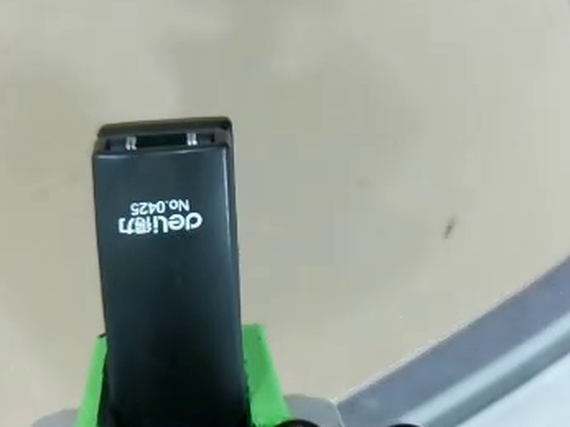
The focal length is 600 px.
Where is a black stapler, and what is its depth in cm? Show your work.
Location: (170, 295)
Edges: (107, 358), (242, 348)
Span in pixels = sqrt((242 - 107)^2 + (358 - 348)^2) = 135 px
True span: about 2.7 cm
Distance from the camera = focal length * true span / span in pixels = 600 * 2.7 / 135 = 12.0 cm
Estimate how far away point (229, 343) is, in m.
0.117
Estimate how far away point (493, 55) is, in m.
0.325
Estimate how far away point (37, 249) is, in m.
0.333
